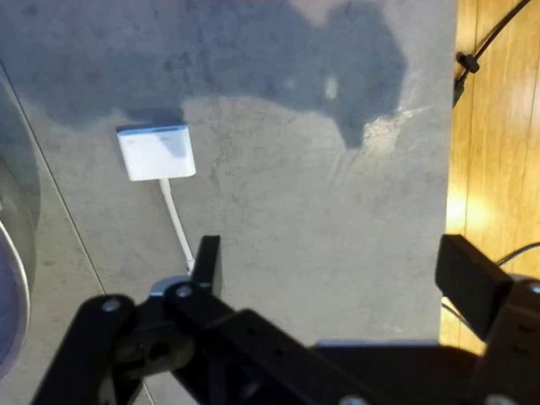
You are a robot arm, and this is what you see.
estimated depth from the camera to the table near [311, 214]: 24.8 centimetres
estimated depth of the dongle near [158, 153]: 22.2 centimetres
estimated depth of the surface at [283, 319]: 28.7 centimetres
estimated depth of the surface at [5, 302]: 23.8 centimetres
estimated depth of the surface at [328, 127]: 22.4 centimetres
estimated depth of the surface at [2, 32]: 19.9 centimetres
